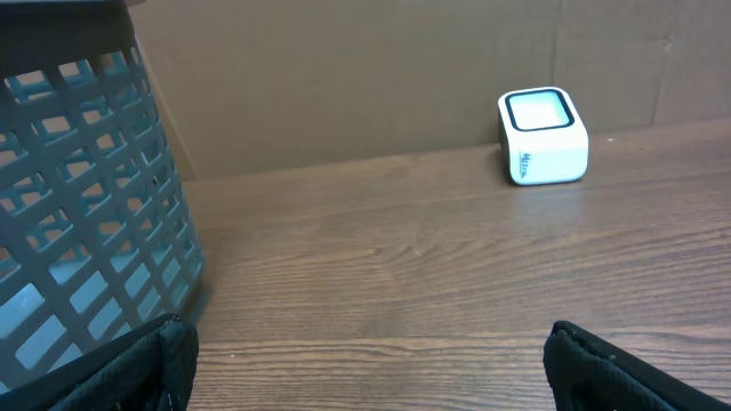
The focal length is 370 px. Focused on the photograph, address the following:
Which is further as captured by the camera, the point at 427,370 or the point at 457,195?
the point at 457,195

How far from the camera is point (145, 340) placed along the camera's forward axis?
78mm

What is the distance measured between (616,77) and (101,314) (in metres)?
0.65

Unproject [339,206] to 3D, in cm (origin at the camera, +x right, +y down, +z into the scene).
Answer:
(-3.8, -0.1, 50.6)

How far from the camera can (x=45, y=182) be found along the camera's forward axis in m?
0.20

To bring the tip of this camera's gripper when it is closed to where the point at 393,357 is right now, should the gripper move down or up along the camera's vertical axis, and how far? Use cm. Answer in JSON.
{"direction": "down", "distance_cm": 8.3}

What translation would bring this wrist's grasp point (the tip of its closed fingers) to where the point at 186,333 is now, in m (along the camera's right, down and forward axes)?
(-0.047, 0.000, 0.002)

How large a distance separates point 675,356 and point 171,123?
2.538 feet

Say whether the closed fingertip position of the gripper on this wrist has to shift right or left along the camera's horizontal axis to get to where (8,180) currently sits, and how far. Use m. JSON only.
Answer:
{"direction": "left", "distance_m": 0.174}

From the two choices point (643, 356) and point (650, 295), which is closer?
point (643, 356)

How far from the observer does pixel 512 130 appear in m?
0.46

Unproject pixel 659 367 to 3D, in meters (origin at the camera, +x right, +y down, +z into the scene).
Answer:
(0.194, 0.106, 0.243)

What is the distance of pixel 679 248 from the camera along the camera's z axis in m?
0.33

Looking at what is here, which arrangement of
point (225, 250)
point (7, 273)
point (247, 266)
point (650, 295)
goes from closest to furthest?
point (7, 273) → point (650, 295) → point (247, 266) → point (225, 250)

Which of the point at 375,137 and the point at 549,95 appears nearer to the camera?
the point at 549,95

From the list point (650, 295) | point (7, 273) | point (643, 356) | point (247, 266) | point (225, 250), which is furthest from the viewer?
point (225, 250)

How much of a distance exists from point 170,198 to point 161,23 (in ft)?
1.44

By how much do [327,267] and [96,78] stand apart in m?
0.25

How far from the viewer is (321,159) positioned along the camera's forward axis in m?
0.68

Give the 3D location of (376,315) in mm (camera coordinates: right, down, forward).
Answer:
(8, 95, 325)

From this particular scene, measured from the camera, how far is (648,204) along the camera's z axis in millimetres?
392

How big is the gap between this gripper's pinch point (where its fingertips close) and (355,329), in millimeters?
232

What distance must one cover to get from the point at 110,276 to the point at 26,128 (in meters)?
0.10

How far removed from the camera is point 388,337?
0.30m

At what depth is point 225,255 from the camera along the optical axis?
1.479 feet

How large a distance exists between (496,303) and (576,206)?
0.18 meters

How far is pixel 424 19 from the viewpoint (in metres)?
0.53
